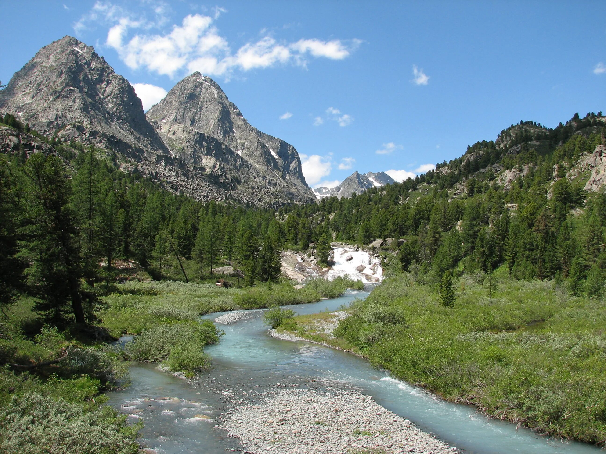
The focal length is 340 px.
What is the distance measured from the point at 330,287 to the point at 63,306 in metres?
51.9

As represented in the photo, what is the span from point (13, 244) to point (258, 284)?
178 feet

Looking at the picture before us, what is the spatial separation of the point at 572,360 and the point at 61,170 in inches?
1369

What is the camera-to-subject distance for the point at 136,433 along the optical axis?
40.7 ft

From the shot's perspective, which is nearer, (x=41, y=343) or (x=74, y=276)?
(x=41, y=343)

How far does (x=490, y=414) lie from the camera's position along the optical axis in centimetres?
1642

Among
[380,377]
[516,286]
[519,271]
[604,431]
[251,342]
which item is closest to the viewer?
[604,431]

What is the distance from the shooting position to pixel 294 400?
17.8m

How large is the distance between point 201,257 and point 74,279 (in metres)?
48.2

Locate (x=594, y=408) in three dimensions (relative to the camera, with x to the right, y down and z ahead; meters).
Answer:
(11.69, 7.30, 13.83)

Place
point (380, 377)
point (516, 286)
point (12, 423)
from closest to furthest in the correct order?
1. point (12, 423)
2. point (380, 377)
3. point (516, 286)

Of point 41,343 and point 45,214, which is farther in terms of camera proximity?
point 45,214

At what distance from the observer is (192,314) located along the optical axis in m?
36.7

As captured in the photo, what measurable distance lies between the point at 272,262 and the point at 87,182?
3943cm

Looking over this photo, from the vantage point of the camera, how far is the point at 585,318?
3309cm

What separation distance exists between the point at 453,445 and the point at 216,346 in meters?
20.8

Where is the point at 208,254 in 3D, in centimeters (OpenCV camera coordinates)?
(-2064, 599, 7525)

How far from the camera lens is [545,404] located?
1488cm

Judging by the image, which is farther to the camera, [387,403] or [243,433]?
[387,403]

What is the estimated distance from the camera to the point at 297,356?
27266mm

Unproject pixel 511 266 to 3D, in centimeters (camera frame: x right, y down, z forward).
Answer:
(4633, 885, 7656)

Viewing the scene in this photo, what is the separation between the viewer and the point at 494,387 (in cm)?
1708

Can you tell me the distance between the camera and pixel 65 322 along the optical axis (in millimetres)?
24453
